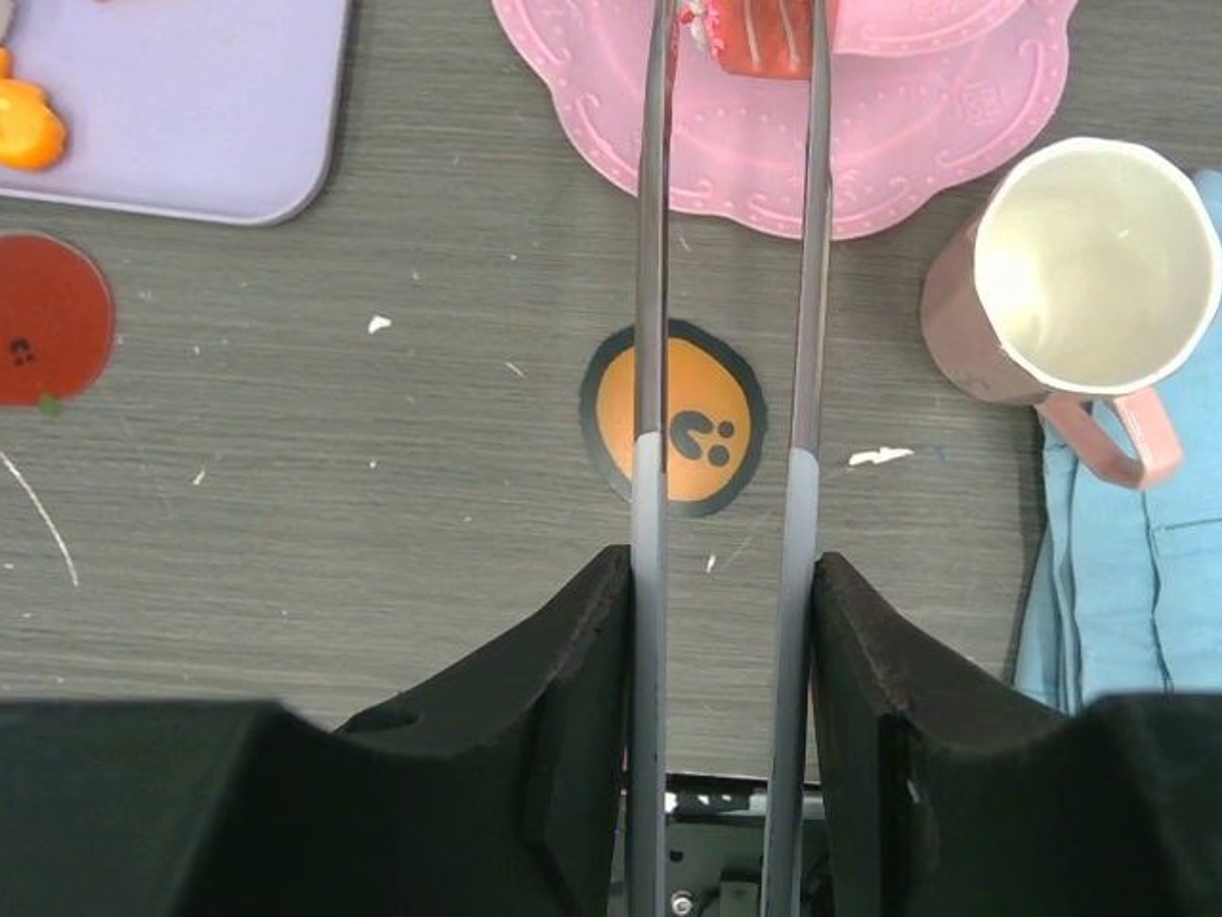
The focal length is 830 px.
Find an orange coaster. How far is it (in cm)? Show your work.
Position in the image: (23, 297)
Edges: (25, 234), (25, 405)
Size in pixels = 405 - 234 = 171 px
Physical size ≈ 7.7 cm
Distance from the camera = focal length × physical size / size in pixels = 830 × 7.7 / 171 = 37.4 cm
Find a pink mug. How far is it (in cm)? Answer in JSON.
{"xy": [1070, 297], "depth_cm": 34.8}
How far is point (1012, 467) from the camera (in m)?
0.376
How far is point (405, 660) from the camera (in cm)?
37.1
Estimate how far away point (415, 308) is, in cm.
37.1
